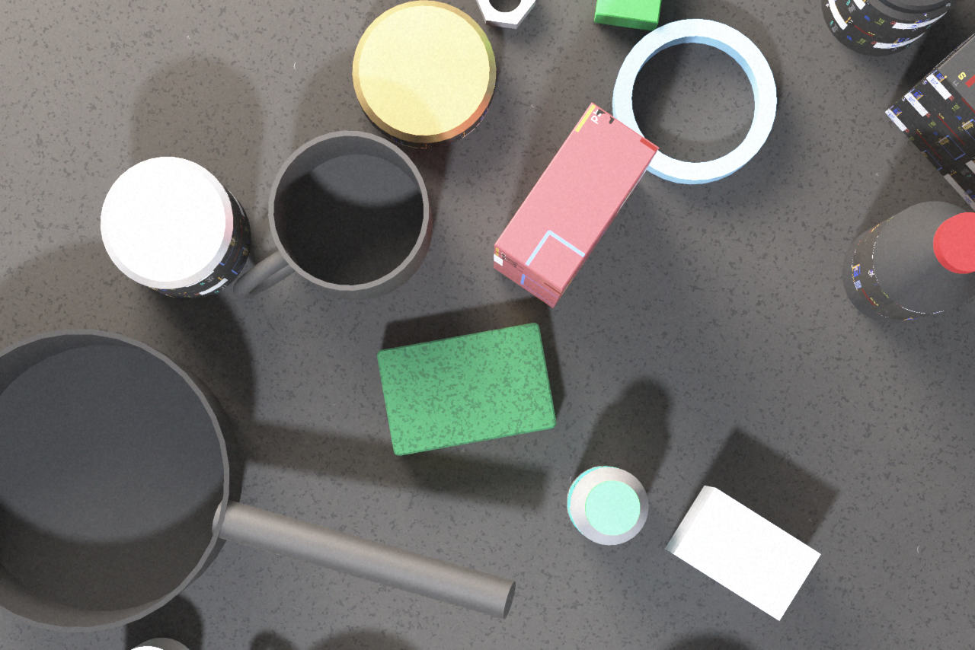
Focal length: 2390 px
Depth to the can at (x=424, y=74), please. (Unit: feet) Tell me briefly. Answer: 4.6 ft, roughly.
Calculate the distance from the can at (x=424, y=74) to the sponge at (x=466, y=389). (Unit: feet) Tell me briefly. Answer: About 0.6 ft.
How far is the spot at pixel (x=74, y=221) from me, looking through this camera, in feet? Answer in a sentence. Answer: It's 4.7 ft away.
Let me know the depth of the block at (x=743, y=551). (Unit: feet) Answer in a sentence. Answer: It's about 4.5 ft away.
